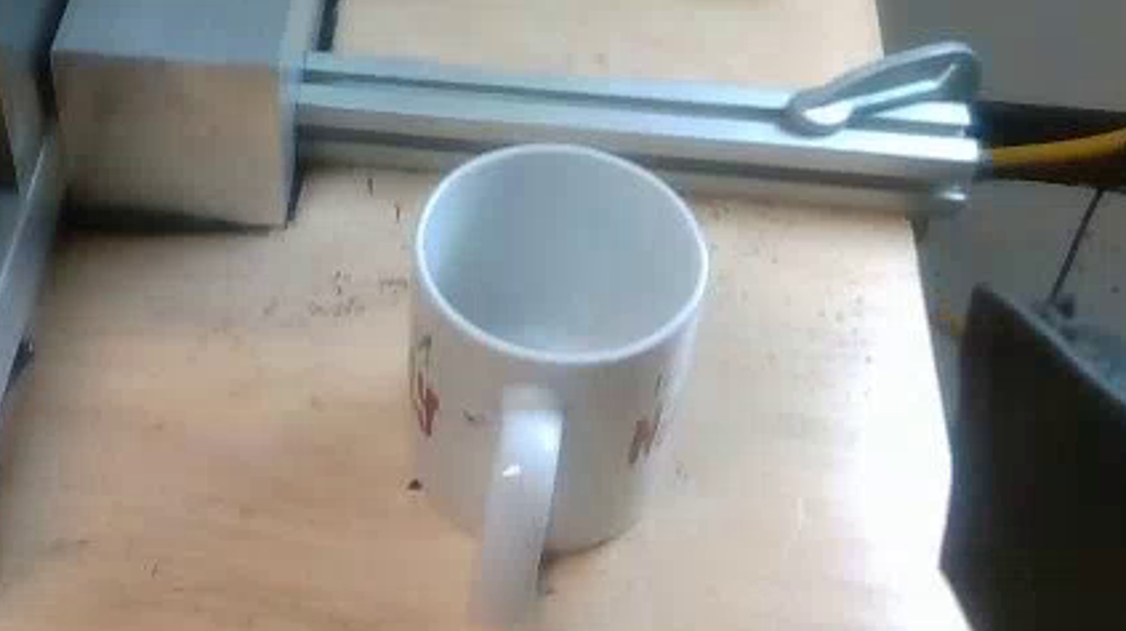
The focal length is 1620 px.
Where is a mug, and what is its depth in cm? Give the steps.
Pixel: (563, 259)
Edges: (542, 557), (568, 148)
Apparent span = √((568 − 542)² + (557 − 148)²) = 410 px
Physical span ≈ 12.1 cm
Depth = focal length × physical span ÷ apparent span = 1620 × 12.1 ÷ 410 = 47.8 cm
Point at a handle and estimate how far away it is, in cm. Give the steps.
Pixel: (528, 451)
Edges: (499, 627), (536, 388)
Apparent span = √((536 − 499)² + (627 − 388)²) = 242 px
Physical span ≈ 6.7 cm
Depth = focal length × physical span ÷ apparent span = 1620 × 6.7 ÷ 242 = 44.9 cm
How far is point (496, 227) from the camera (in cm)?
49.4
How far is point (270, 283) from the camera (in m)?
0.57
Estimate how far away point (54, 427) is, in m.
0.52
